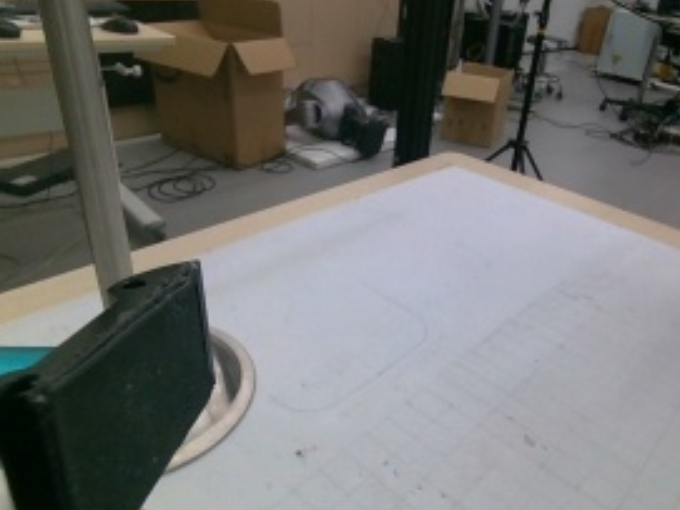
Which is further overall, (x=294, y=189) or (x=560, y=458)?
(x=294, y=189)

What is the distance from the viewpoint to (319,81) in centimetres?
274.9

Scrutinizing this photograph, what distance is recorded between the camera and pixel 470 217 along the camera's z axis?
63.6 centimetres

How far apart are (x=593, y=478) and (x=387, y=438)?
0.13 metres

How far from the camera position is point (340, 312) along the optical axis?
460 millimetres

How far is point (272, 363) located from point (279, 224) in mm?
222

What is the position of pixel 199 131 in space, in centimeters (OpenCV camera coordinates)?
(-60.8, -54.3, 250.1)

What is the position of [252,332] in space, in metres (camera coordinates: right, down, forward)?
(-0.066, 0.060, 0.434)

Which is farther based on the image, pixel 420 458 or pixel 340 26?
pixel 340 26

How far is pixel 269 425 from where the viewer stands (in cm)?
35.3

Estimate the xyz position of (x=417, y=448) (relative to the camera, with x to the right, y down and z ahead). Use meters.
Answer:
(0.049, 0.121, 0.336)

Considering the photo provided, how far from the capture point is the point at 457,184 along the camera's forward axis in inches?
28.60

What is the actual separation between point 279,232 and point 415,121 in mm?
1153

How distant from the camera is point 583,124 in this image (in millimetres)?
3521

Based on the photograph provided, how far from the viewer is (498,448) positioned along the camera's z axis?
1.100 feet

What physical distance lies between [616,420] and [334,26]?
327.3 cm

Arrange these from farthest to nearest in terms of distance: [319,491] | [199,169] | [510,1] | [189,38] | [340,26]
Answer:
[510,1] → [340,26] → [199,169] → [189,38] → [319,491]

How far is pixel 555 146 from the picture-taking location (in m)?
3.04

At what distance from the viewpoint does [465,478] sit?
31.6cm

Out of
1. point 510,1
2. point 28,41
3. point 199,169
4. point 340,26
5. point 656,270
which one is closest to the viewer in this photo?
point 656,270

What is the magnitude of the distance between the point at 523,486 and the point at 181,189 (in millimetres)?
2102

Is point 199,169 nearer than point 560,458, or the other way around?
point 560,458

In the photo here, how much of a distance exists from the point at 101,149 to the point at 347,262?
27.9cm
